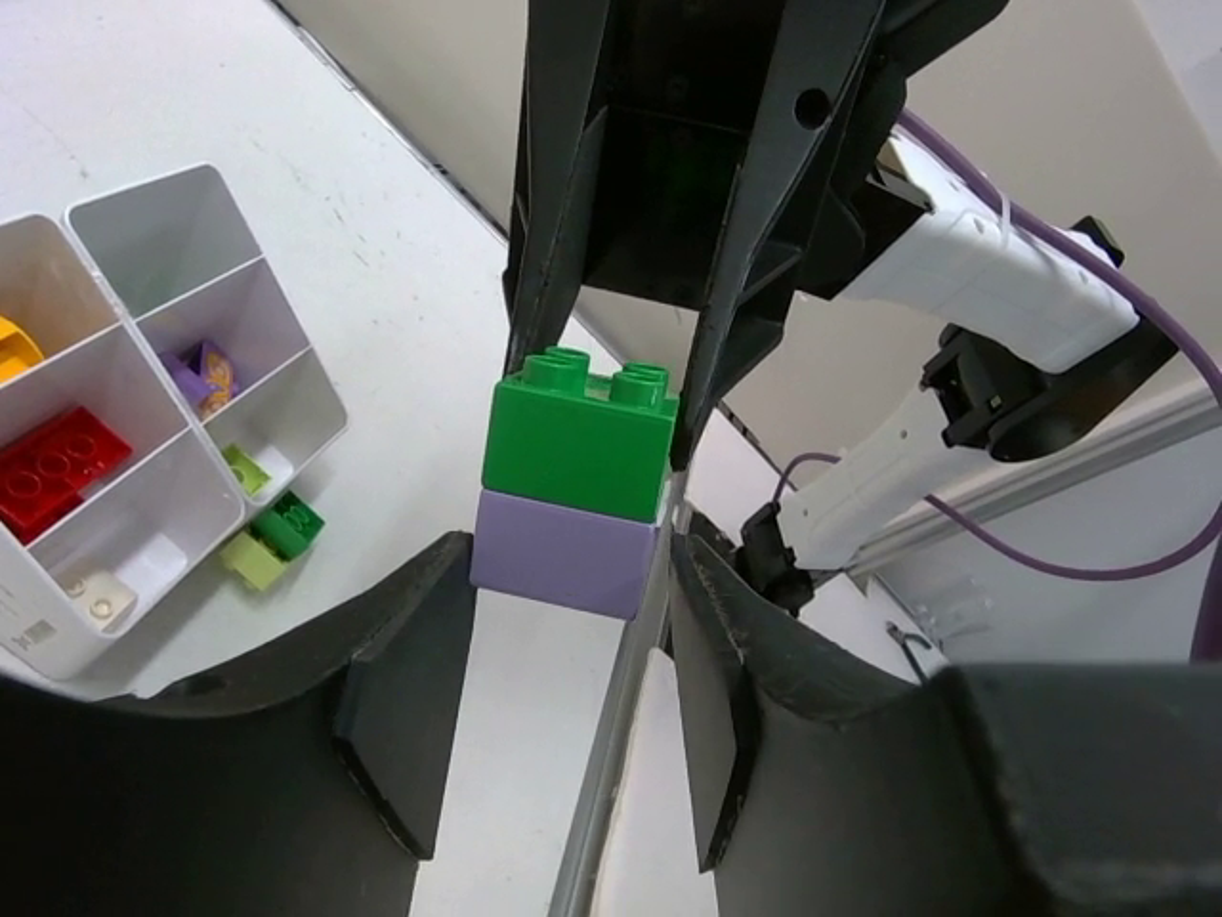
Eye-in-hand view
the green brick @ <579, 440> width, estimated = 31 mm
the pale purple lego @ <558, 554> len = 31 mm
